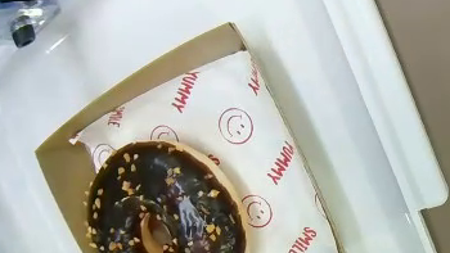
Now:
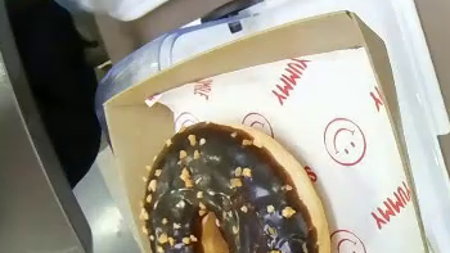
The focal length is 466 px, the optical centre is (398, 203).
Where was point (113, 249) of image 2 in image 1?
out of view
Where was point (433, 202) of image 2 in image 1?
out of view
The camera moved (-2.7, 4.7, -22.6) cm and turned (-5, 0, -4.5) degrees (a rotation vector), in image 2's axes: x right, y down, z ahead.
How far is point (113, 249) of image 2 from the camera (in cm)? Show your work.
In image 1: out of view, so can't triangulate
Depth ≈ 176.2 cm
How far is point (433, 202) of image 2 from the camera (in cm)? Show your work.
In image 1: out of view, so can't triangulate
Depth ≈ 47.7 cm
